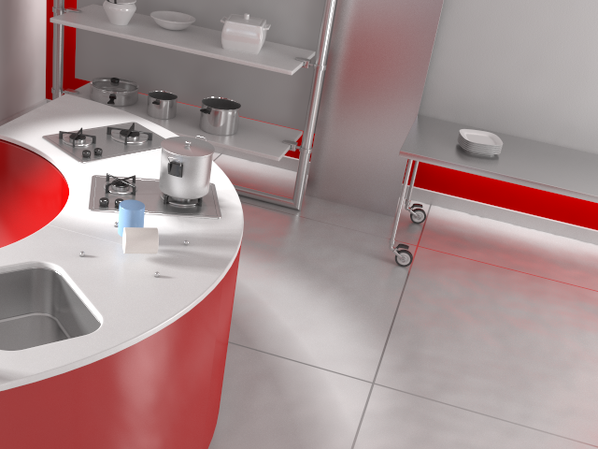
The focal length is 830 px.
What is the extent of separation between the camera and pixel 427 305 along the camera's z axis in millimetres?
4357

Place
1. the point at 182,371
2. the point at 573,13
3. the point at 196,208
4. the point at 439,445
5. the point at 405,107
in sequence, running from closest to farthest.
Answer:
1. the point at 182,371
2. the point at 196,208
3. the point at 439,445
4. the point at 573,13
5. the point at 405,107

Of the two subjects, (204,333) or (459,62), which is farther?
(459,62)

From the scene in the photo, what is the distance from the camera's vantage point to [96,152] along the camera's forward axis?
321 centimetres

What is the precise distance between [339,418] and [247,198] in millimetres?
2130

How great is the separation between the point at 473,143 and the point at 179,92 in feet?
6.55

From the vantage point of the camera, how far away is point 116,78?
5257 millimetres

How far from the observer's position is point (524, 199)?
214 inches

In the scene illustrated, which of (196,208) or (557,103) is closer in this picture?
(196,208)

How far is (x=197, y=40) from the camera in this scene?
192 inches

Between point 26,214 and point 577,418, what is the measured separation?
252 centimetres

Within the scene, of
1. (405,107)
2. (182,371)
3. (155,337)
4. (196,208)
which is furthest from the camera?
(405,107)

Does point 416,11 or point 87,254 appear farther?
point 416,11

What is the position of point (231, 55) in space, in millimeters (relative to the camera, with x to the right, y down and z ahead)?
(-381, -945, 4688)

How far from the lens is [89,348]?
82.6 inches

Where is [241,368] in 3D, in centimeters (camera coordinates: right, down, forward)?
(-25, 63, 361)

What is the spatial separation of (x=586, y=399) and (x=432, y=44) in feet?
7.19

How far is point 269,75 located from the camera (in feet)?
17.2

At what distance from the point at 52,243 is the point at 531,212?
370cm

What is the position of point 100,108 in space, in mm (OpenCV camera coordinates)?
(-890, -520, 3721)

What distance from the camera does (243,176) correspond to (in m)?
5.55

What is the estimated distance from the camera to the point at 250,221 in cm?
495

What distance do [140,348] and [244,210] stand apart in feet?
9.47
